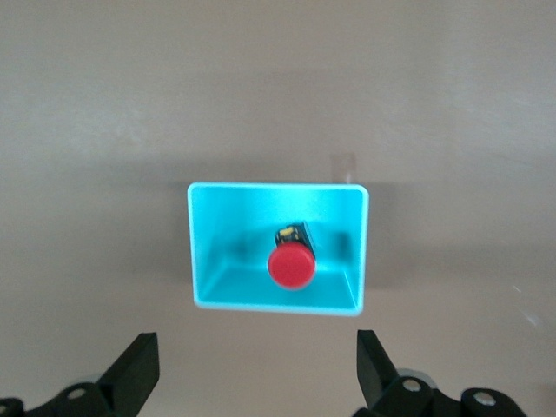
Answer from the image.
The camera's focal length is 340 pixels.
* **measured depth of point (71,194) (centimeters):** 36
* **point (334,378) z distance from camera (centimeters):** 37
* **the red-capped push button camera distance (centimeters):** 27
